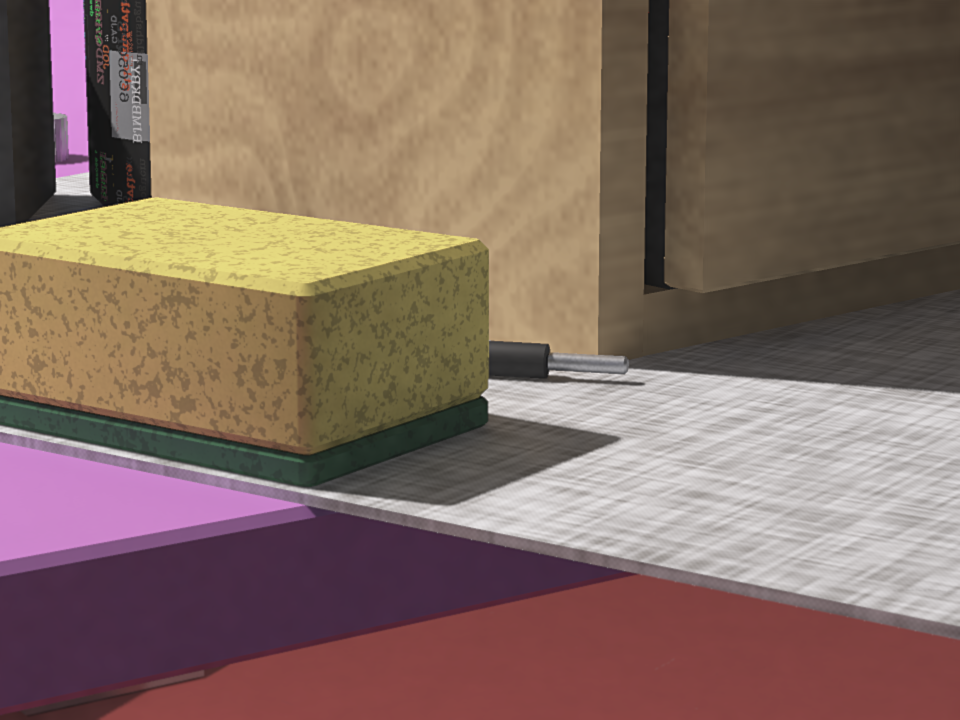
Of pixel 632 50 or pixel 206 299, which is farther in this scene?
pixel 632 50

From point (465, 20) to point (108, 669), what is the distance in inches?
7.87

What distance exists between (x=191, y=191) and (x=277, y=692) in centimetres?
217.0

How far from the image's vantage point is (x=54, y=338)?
503mm

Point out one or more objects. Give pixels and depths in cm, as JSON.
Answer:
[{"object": "plug", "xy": [547, 360], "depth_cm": 55.5}]

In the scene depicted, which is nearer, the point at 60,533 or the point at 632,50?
the point at 60,533

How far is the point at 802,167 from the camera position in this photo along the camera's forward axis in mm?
587

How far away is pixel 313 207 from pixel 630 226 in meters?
0.104

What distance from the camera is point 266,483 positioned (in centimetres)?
47.5

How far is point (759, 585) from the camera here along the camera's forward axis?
0.416m

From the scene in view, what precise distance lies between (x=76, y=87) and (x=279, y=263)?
2.052 ft

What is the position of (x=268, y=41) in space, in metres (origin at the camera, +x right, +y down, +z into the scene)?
(-0.054, -0.081, 0.642)

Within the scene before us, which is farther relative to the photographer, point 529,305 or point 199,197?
point 199,197

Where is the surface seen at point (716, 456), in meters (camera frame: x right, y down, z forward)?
(0.046, 0.019, 0.494)

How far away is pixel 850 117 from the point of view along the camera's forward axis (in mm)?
595

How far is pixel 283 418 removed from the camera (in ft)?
1.546

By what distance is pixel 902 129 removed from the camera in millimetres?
609

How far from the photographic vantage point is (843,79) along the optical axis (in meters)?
0.591
